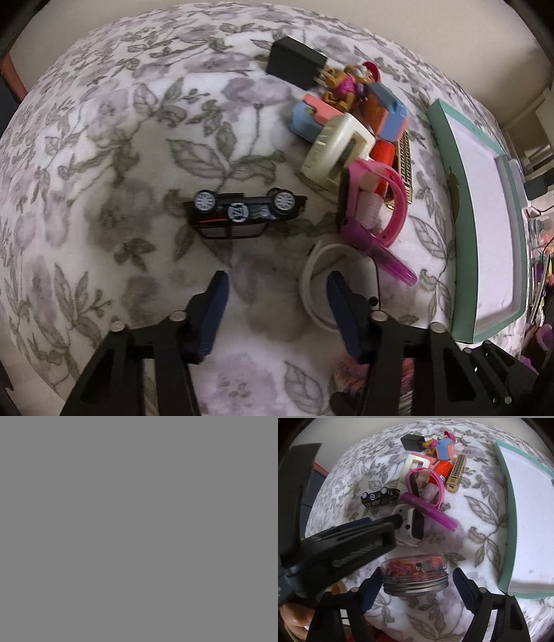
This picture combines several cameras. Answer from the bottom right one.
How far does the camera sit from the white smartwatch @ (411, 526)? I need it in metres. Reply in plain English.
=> Relative to the camera, the white smartwatch @ (411, 526) sits at a depth of 0.119 m.
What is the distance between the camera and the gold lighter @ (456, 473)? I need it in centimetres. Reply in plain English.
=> From the lens, the gold lighter @ (456, 473) is about 12.6 cm away.
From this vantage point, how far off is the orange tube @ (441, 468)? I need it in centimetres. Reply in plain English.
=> Relative to the camera, the orange tube @ (441, 468) sits at a depth of 12.9 cm.
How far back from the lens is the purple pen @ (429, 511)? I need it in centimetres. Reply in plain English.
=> From the viewpoint of this photo, the purple pen @ (429, 511) is 12.4 cm away.
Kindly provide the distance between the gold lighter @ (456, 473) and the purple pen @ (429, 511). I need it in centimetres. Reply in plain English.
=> As the crow flies, the gold lighter @ (456, 473) to the purple pen @ (429, 511) is 7.6 cm.
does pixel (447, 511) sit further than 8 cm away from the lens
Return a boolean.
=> true
